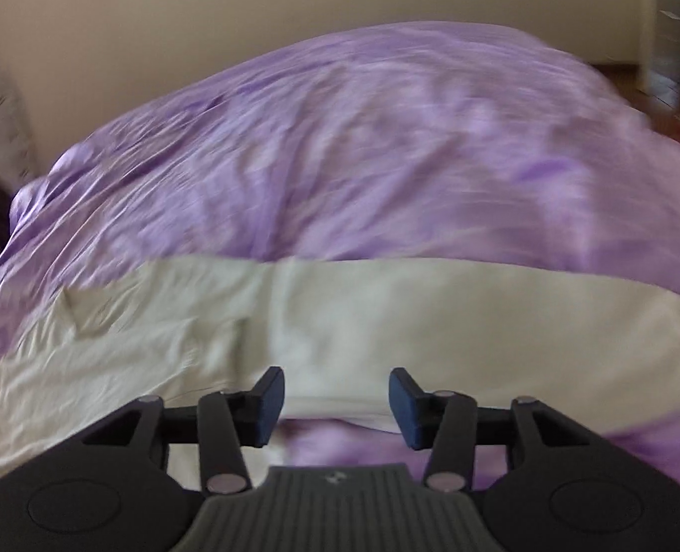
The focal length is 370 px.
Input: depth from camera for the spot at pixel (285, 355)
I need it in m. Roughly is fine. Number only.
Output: 0.33
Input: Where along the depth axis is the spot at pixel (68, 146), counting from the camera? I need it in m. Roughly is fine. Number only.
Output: 1.55
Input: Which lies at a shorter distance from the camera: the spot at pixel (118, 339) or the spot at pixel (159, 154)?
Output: spot at pixel (118, 339)
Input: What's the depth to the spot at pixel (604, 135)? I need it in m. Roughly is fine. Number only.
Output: 0.40
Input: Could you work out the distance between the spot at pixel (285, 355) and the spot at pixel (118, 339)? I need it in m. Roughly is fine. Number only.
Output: 0.24
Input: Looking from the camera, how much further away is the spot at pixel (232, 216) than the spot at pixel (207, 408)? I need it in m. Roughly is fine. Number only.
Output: 0.40
